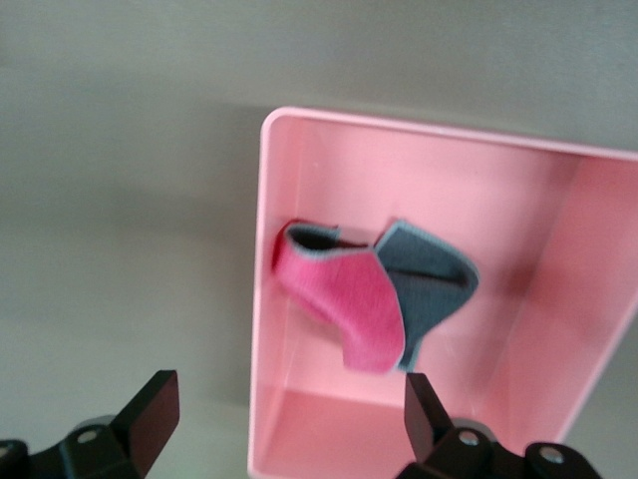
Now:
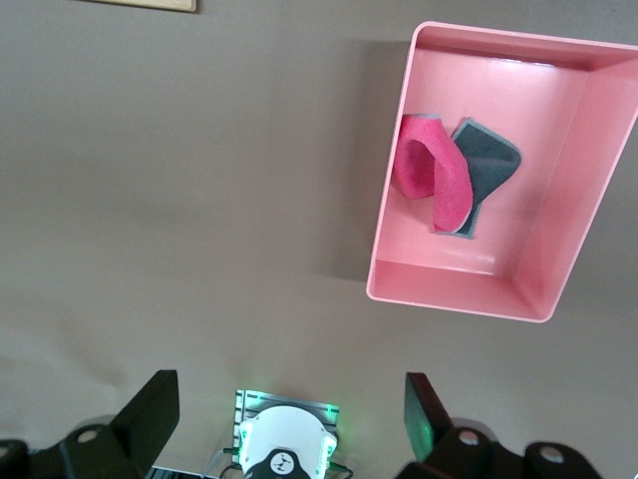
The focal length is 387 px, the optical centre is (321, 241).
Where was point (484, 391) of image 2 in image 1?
out of view
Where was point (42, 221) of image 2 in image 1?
out of view
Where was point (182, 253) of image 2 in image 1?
[34, 372]
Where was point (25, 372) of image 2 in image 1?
out of view
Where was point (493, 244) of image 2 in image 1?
[446, 380]
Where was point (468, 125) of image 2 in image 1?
[399, 229]
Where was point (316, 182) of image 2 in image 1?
[193, 294]
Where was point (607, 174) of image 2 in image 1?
[606, 345]
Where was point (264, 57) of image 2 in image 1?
[92, 128]
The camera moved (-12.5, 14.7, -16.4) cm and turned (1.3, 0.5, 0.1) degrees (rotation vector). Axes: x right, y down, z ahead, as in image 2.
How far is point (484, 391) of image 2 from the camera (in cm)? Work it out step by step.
Same point in image 1: out of view, so can't triangulate
Estimated depth ≈ 66.9 cm
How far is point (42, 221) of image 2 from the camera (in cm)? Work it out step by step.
Same point in image 1: out of view, so can't triangulate
Estimated depth ≈ 61.4 cm
